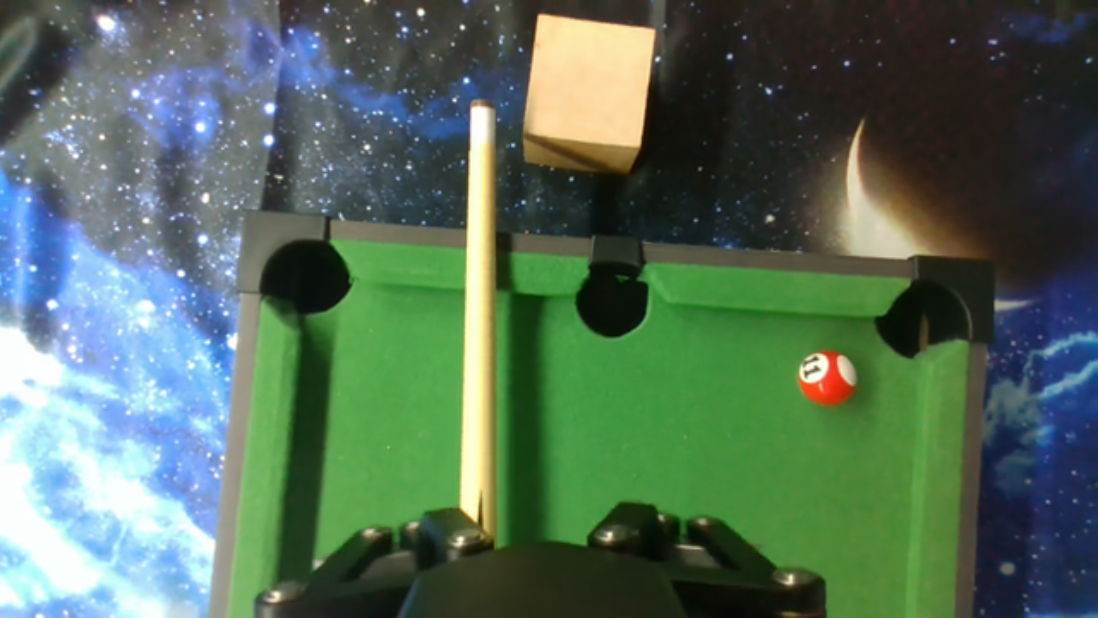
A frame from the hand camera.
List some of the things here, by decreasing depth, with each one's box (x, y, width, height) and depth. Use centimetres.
wooden block: [523, 14, 132, 159], 37.6 cm
green mini pool table: [211, 213, 782, 405], 37.1 cm
red billiard ball: [798, 350, 60, 55], 35.0 cm
wooden cue stick: [460, 100, 36, 437], 33.9 cm

